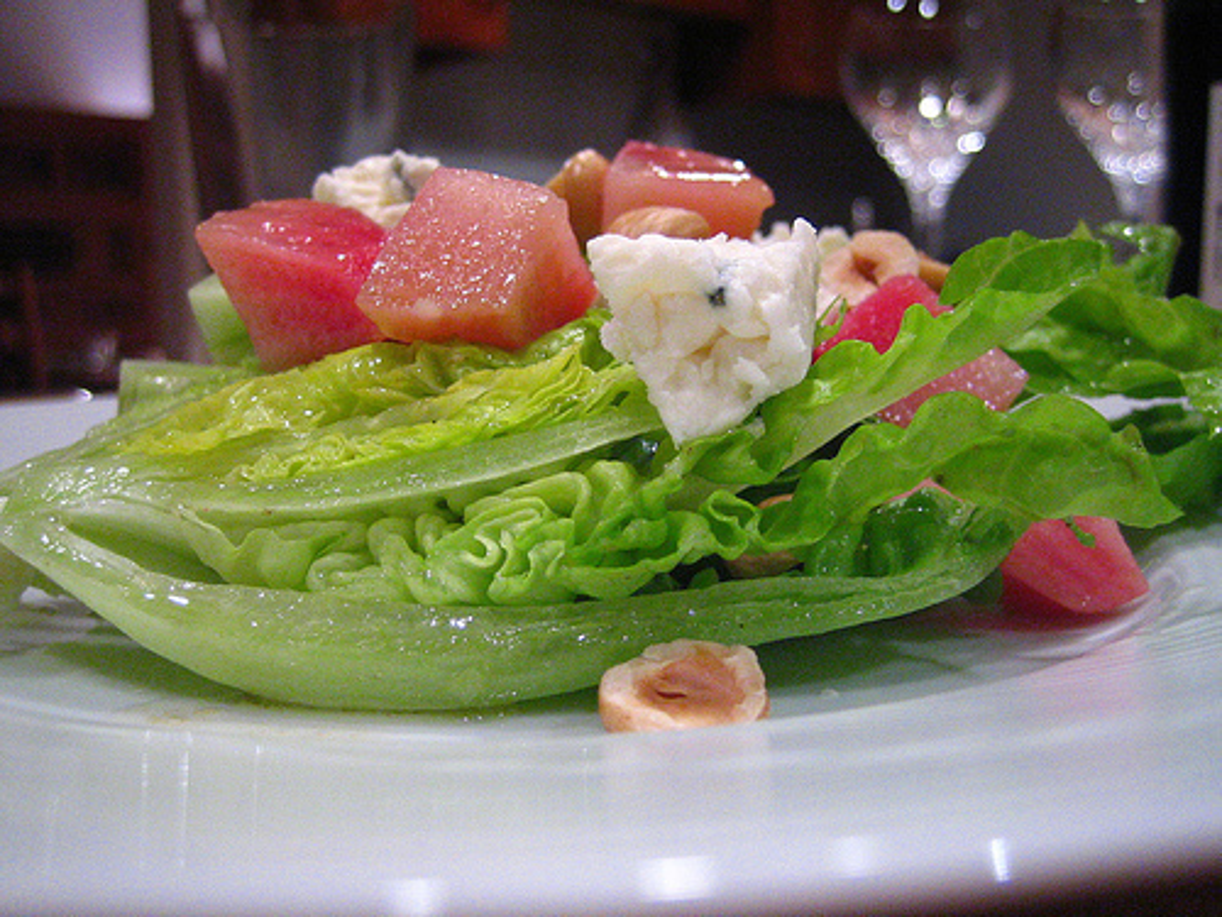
How wide does the hand have to open to take the white cheese chunk at pixel [709, 321], in inches? 0.7 in
Any idea how wide the pink watermelon cube at pixel [477, 265] is, in inches? 0.8 in
Guess the length of the hazelnut at pixel [683, 688]. Answer in inches. 0.5 in
Which is the more distant of the hazelnut at pixel [683, 688] and the pink watermelon cube at pixel [477, 265]? The pink watermelon cube
